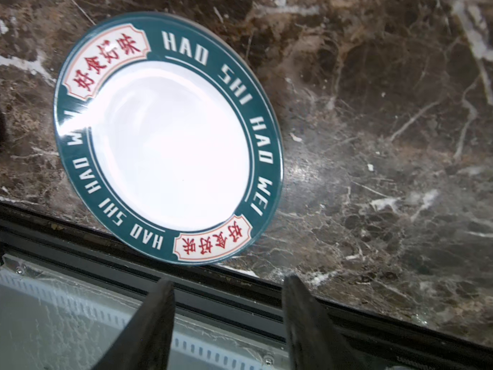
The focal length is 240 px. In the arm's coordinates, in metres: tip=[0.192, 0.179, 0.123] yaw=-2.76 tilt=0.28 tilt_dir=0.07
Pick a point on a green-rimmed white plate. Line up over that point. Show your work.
Green-rimmed white plate: pixel (169, 142)
Going straight down, the gripper lands at: (258, 184)
Gap right in the image ≈ -0.073 m
Gap up in the image ≈ 0.019 m
Image right, in the arm's axes = (cos(yaw), sin(yaw)) = (cos(-2.76), sin(-2.76)) = (-0.928, -0.372)
Image up, in the arm's axes = (-sin(yaw), cos(yaw)) = (0.372, -0.928)
Move = gap right · image right + gap up · image up = -0.073 · (-0.928, -0.372) + 0.019 · (0.372, -0.928) = (0.075, 0.010) m
New position = tip + move = (0.192, 0.179) + (0.075, 0.010) = (0.267, 0.189) m
Distance to move = √(0.075² + 0.010²) = 0.076 m
Lined up before moving (within 0.02 m)? 0.076 ≥ 0.02, so no
